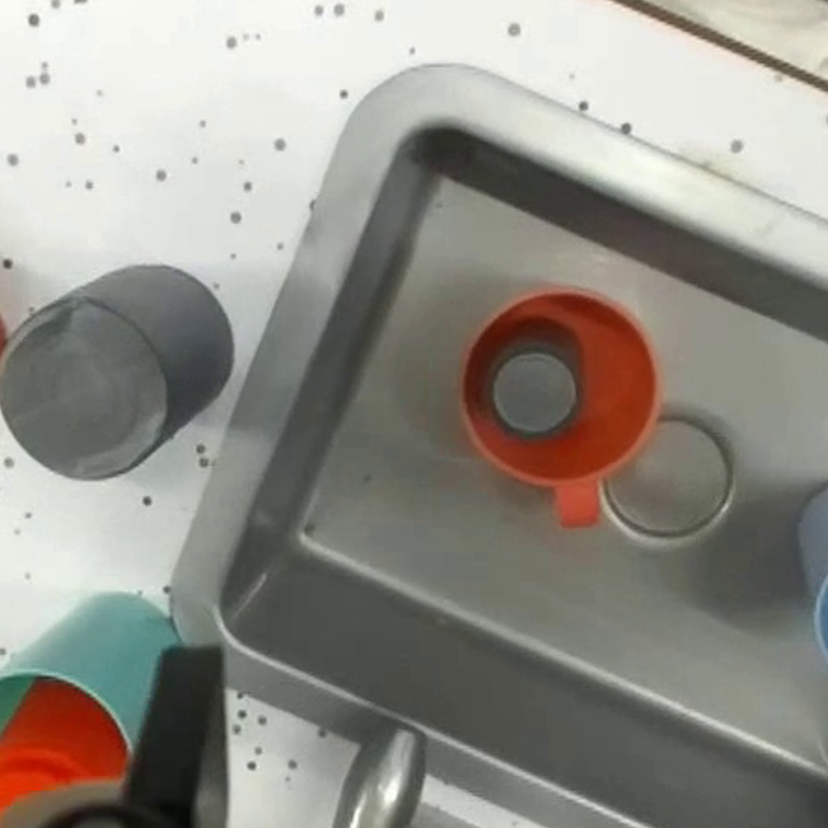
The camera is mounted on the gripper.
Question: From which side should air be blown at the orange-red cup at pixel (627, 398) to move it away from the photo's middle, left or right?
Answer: left

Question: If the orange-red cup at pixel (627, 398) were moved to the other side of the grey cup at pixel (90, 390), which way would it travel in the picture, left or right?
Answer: left

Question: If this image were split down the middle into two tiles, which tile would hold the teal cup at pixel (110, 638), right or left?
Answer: left

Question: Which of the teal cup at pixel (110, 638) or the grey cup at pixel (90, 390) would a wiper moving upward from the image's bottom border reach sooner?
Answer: the teal cup

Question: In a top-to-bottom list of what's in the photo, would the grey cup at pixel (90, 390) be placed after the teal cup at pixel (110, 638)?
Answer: no

